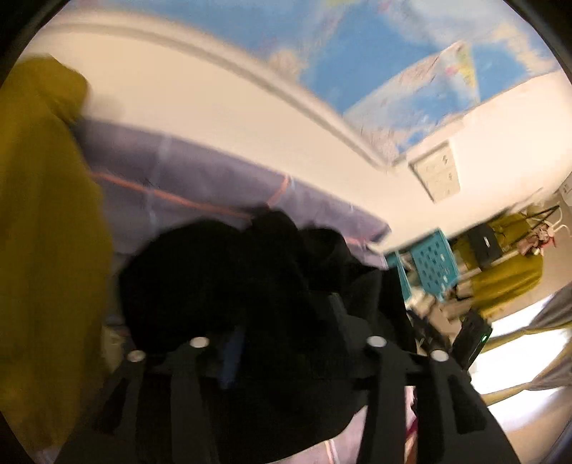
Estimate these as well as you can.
Q: Tell me if the spot at pixel (350, 97) is nearer to the camera than 37 centimeters.
A: Yes
Q: Tell me if the spot at pixel (429, 200) is nearer to the camera than 100 centimeters.
A: Yes
Q: Tell me if the spot at pixel (407, 148) is nearer to the camera than 50 centimeters.
A: Yes
Q: Tell me if the spot at pixel (357, 91) is nearer to the camera than 8 centimeters.
A: No
Q: Tell me if the spot at pixel (220, 144) is nearer to the camera than 31 centimeters.
A: Yes
Q: Tell me if the spot at pixel (174, 136) is nearer to the camera than 10 centimeters.
A: No
Q: Find the depth of the spot at pixel (136, 397). [cm]
A: About 4.2 centimeters
Q: Work out how far the spot at pixel (357, 91) is from the spot at pixel (350, 97). [cm]
A: About 1.1 centimeters
